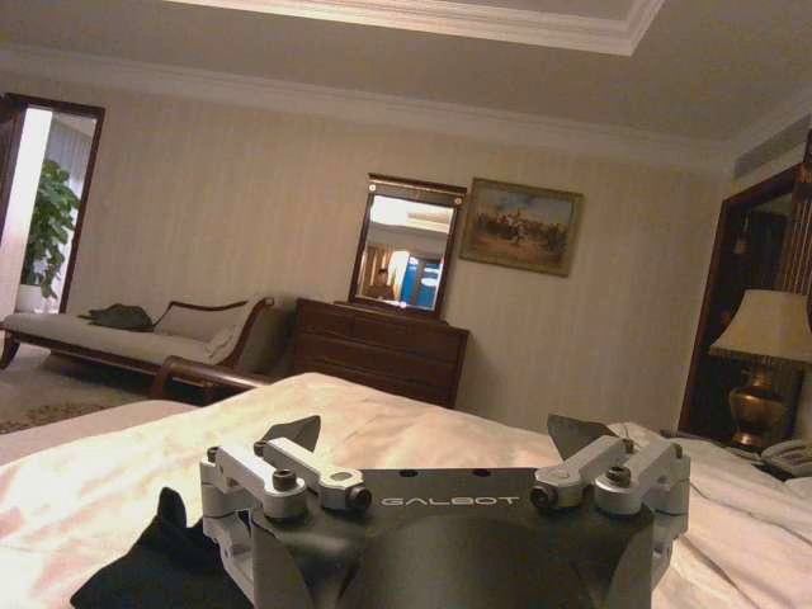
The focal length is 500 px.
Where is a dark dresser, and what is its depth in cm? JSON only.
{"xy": [396, 354], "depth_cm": 316.4}
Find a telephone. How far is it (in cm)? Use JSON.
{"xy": [791, 456], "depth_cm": 186.0}
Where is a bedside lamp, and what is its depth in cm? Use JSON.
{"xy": [768, 335], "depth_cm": 206.5}
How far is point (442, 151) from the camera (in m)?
3.616
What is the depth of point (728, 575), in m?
0.765
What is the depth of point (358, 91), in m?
3.656
